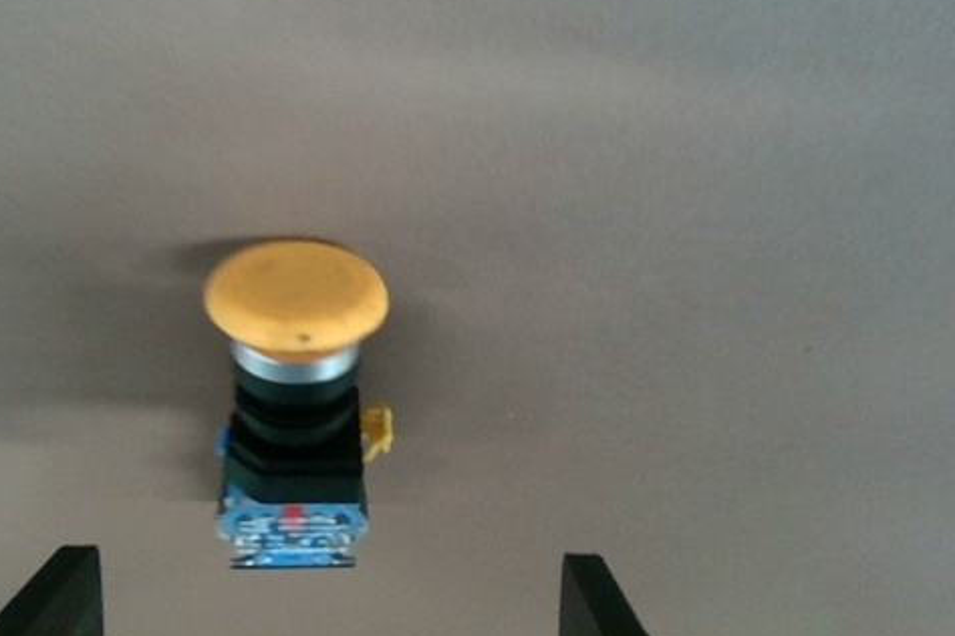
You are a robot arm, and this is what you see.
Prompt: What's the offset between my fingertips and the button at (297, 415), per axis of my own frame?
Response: Head 0.9 centimetres to the left, 3.5 centimetres up and 1.5 centimetres forward.

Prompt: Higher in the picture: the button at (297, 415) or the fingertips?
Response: In the picture, the button at (297, 415) appears higher than the fingertips.

